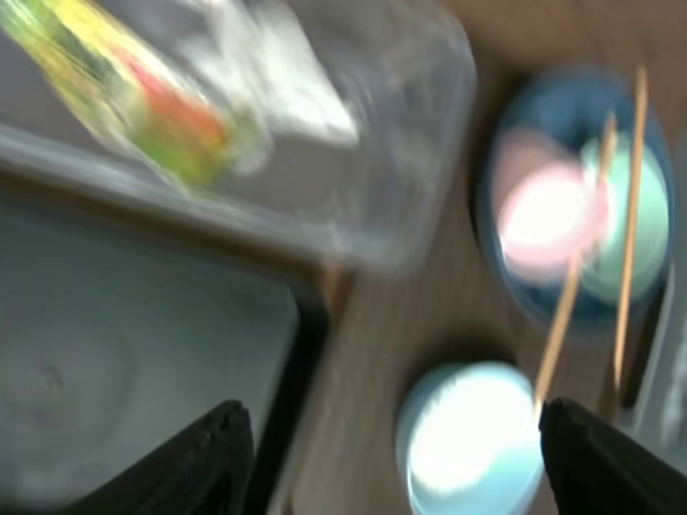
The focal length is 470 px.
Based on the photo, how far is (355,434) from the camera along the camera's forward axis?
0.341 m

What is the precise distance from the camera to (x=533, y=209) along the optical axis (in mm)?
304

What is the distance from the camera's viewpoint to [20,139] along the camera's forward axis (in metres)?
0.268

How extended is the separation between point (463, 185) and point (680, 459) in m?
0.298

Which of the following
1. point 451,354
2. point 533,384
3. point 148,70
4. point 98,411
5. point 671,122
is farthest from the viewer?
point 671,122

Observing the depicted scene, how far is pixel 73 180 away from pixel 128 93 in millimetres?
59

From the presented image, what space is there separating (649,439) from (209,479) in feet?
1.461

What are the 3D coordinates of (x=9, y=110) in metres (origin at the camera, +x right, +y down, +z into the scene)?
(-0.177, -0.078, 0.266)

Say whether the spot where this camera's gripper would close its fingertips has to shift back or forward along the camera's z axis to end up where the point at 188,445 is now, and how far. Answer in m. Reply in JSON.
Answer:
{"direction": "back", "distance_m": 0.020}

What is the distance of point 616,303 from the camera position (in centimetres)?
36.8

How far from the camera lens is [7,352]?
27.0 centimetres

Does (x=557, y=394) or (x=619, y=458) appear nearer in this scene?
(x=619, y=458)

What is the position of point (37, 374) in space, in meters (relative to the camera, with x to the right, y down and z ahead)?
(-0.168, 0.065, 0.275)

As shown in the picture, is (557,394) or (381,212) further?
(557,394)

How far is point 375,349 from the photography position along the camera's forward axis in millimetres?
344

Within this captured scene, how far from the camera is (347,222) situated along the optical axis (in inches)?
13.04

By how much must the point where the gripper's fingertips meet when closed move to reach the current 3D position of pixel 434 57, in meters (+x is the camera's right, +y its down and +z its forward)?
(0.041, -0.144, 0.156)

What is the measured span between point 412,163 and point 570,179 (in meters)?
0.114

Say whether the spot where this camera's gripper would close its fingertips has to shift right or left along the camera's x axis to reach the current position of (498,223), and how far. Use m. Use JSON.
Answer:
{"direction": "right", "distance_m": 0.098}

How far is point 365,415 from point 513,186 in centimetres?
19.6

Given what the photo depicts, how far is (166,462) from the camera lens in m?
0.069

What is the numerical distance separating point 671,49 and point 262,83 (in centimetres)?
43.5

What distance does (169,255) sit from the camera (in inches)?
11.58

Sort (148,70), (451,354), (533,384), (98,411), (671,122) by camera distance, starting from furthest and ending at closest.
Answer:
(671,122) > (533,384) > (451,354) > (98,411) > (148,70)

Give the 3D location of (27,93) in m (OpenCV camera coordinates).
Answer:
(-0.169, -0.088, 0.268)

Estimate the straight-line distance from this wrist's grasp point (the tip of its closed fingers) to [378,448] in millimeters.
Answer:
276

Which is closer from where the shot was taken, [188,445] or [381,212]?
[188,445]
